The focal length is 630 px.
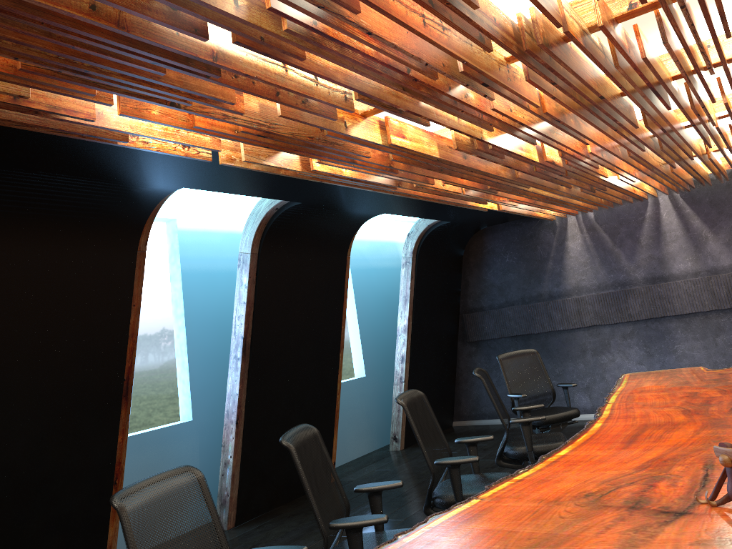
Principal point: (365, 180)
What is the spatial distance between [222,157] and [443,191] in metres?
2.68

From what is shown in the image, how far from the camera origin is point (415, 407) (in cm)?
450

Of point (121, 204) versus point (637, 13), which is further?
point (121, 204)

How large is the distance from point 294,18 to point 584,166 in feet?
14.1

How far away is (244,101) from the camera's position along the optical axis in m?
3.57

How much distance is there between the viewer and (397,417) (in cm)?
900

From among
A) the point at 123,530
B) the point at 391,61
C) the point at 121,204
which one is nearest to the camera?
the point at 123,530

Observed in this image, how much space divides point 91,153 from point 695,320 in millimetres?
7931

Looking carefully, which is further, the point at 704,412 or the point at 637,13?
the point at 704,412

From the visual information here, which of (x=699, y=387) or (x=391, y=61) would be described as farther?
(x=699, y=387)

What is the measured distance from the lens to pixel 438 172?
5.34m

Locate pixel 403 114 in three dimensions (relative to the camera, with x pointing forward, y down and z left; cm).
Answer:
(377, -40, -23)

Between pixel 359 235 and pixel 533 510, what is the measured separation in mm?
7590

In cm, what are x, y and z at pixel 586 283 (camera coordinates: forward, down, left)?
(933, 153, -328)

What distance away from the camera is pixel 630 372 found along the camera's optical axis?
8.85 m

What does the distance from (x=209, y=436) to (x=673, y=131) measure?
5.67 meters

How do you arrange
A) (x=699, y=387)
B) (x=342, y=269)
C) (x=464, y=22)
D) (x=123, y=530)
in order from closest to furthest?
(x=123, y=530), (x=464, y=22), (x=699, y=387), (x=342, y=269)

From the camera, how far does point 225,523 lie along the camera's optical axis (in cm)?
624

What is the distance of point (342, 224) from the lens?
7.40m

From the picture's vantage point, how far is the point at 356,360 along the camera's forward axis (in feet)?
31.5

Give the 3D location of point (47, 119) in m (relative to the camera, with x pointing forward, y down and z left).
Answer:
(3.15, -0.31, 1.60)

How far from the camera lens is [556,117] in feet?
14.0

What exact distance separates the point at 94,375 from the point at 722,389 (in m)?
5.06
